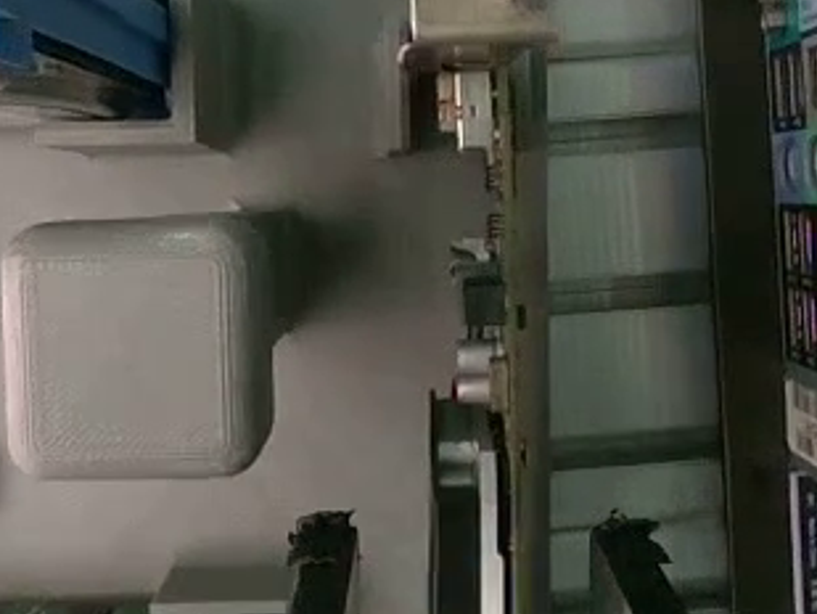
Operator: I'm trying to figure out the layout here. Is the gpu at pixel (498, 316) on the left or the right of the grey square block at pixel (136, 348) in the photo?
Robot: right
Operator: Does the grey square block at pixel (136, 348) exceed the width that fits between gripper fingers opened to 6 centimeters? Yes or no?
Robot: no
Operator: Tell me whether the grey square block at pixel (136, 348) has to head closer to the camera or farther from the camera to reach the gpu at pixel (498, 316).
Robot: farther
